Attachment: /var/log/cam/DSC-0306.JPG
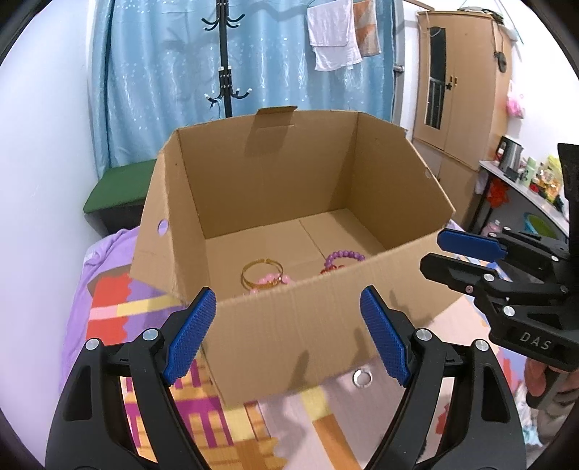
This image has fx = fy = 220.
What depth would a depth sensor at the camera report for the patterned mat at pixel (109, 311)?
27.2 centimetres
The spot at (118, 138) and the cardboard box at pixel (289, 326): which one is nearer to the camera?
The cardboard box at pixel (289, 326)
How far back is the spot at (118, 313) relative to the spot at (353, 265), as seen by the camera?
7.7 centimetres
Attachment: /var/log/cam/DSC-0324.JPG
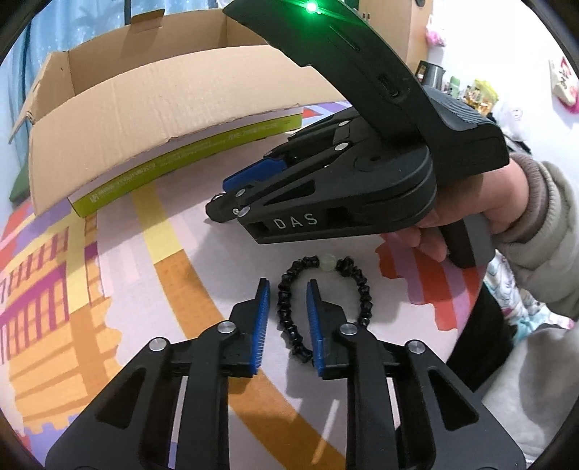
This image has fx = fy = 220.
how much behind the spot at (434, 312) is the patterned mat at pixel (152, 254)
2.2 centimetres
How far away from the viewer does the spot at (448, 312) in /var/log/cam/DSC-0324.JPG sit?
12.1 centimetres
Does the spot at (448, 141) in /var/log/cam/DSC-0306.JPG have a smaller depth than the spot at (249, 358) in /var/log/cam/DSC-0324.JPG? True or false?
False
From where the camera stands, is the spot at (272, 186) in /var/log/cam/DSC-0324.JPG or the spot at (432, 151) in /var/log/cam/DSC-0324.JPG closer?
The spot at (432, 151) in /var/log/cam/DSC-0324.JPG
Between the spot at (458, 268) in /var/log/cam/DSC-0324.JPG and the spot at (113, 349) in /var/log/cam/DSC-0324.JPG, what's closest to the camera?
The spot at (113, 349) in /var/log/cam/DSC-0324.JPG
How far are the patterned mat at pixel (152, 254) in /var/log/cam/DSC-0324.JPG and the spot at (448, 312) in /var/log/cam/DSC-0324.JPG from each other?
21.8 centimetres
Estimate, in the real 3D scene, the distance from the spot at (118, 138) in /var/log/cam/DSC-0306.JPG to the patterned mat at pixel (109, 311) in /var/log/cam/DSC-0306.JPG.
106.5 centimetres
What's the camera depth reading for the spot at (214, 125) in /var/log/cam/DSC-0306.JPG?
28.3 centimetres
